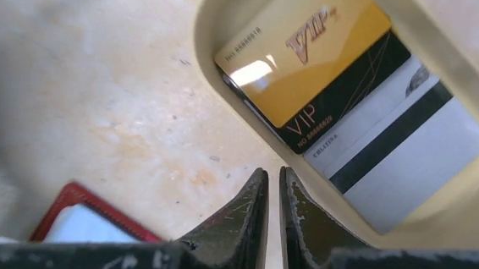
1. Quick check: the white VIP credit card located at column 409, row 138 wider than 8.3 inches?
Nope
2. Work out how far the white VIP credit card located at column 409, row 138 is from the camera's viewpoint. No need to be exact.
About 9 inches
